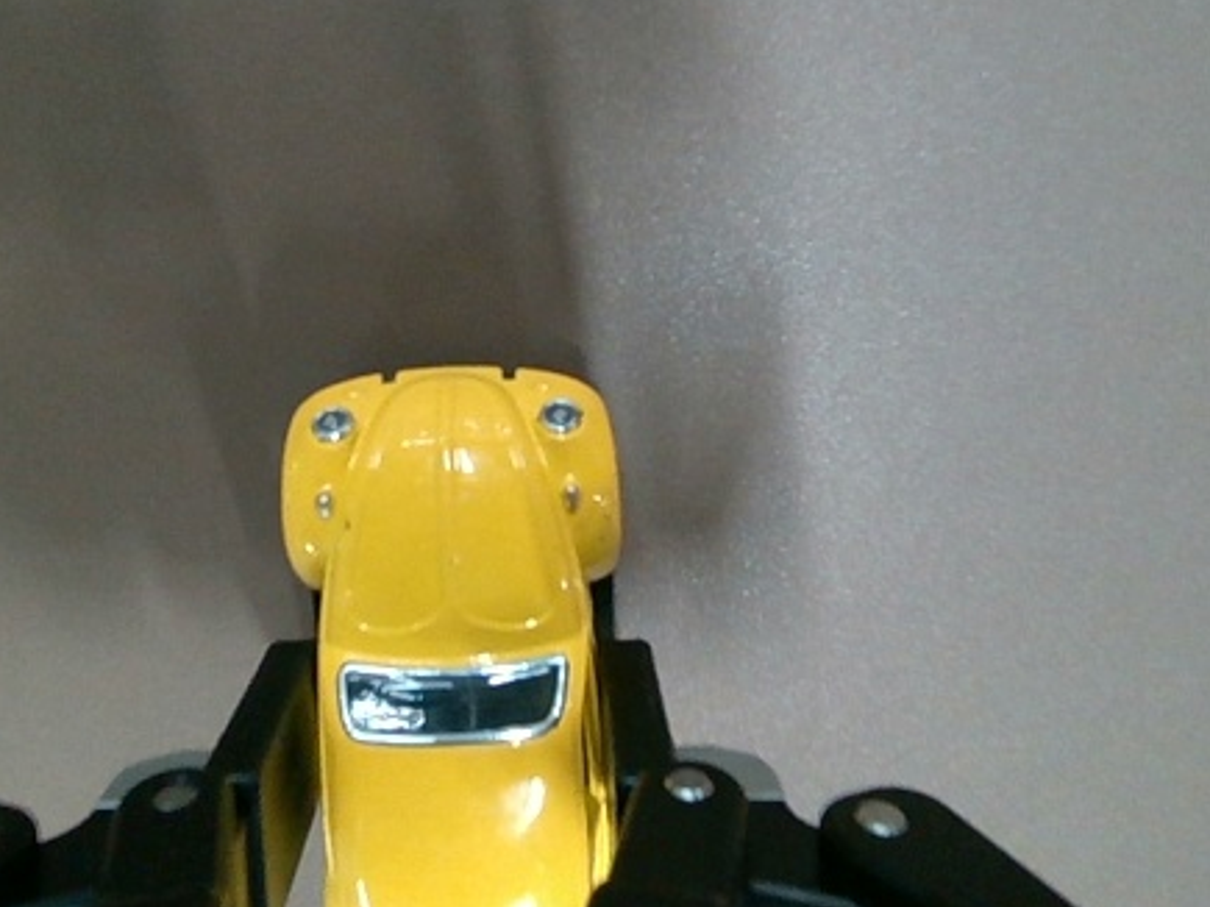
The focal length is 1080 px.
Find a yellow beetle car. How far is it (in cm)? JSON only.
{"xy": [449, 491], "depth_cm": 13.3}
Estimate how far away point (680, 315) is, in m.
0.16
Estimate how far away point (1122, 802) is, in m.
0.17
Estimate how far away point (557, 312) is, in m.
0.16
